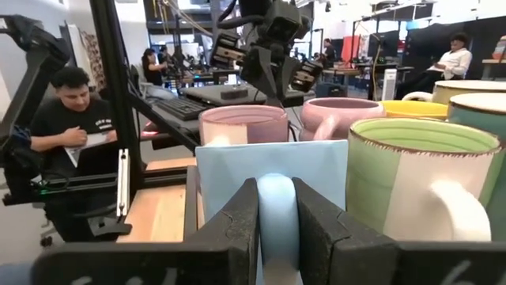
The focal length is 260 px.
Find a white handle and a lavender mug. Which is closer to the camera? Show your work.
White handle: pixel (466, 210), depth: about 11.9 cm
Lavender mug: pixel (329, 114), depth: about 24.5 cm
Comparison: 11.9 < 24.5
Answer: white handle
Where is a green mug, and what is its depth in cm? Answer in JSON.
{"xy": [422, 174], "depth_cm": 14.3}
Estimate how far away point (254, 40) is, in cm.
40.2
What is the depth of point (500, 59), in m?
3.068
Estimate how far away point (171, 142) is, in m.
0.871
